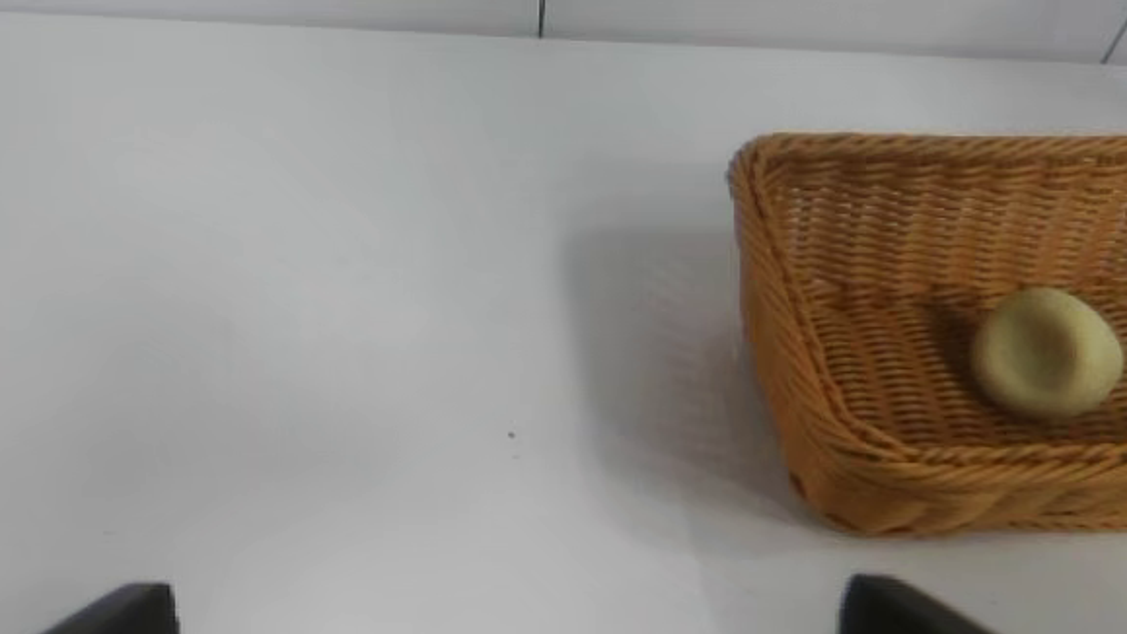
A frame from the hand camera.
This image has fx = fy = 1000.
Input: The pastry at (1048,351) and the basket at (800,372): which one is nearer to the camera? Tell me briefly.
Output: The basket is closer.
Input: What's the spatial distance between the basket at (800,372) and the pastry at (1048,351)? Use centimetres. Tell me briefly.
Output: About 14.8 centimeters, straight-line.
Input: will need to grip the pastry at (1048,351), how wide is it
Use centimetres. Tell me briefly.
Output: I'd estimate 6.1 centimeters.
